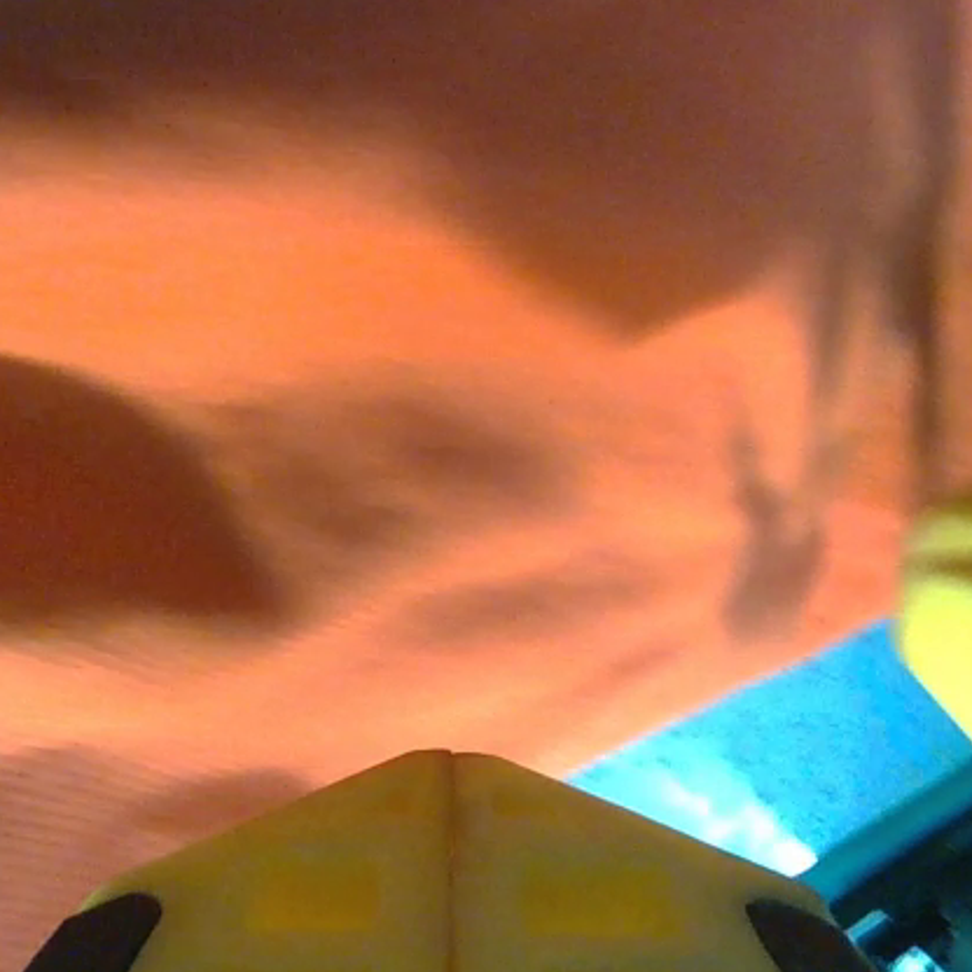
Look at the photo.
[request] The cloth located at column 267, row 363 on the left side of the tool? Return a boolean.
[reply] True
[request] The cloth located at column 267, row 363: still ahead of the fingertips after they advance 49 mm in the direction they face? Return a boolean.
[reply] False
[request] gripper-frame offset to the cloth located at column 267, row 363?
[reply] Left 23 mm, up 34 mm and forward 37 mm
